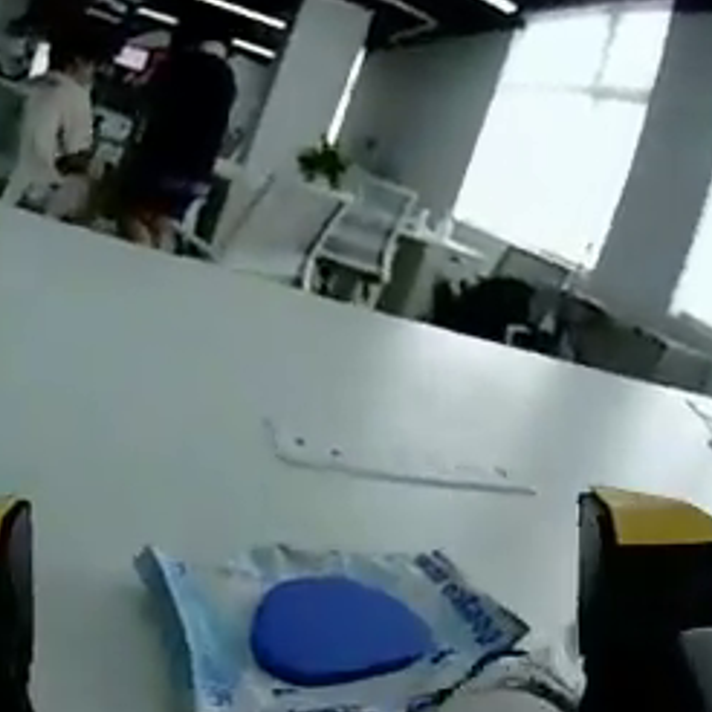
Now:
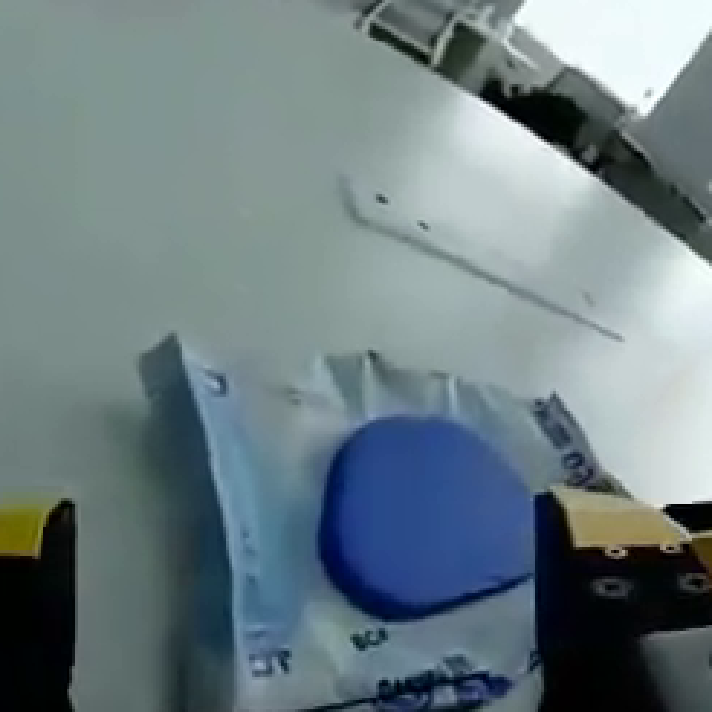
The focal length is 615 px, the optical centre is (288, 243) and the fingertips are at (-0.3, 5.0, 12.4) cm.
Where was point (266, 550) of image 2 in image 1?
[215, 646]
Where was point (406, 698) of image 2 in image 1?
out of view
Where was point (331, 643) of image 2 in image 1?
[258, 693]
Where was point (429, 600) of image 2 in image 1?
[330, 673]
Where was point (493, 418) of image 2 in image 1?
[381, 571]
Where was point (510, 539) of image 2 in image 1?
[390, 639]
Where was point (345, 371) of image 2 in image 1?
[262, 556]
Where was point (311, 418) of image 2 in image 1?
[239, 583]
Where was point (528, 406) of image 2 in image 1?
[412, 560]
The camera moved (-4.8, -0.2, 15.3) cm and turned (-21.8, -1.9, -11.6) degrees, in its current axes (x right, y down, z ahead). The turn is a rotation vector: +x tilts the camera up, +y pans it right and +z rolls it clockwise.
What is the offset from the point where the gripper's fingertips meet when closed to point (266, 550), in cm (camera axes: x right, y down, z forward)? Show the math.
In image 1: (215, 646)
Lens distortion: too large to triangulate
Depth: about 14.7 cm
Right of the camera: about -0.6 cm
Down from the camera: about 8.1 cm
From the fingertips = (right, down, depth) - fingertips = (-0.6, 8.1, 14.7) - (-0.3, 5.0, 12.4) = (-0.3, 3.1, 2.3) cm
Is that point where the fingertips would close? no
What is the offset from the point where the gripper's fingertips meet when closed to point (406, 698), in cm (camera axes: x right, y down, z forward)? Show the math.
In image 1: out of view, so can't triangulate
Depth: about 13.1 cm
Right of the camera: about 3.2 cm
Down from the camera: about 12.4 cm
From the fingertips = (right, down, depth) - fingertips = (3.2, 12.4, 13.1) - (-0.3, 5.0, 12.4) = (3.5, 7.4, 0.7) cm
Is that point where the fingertips would close? no
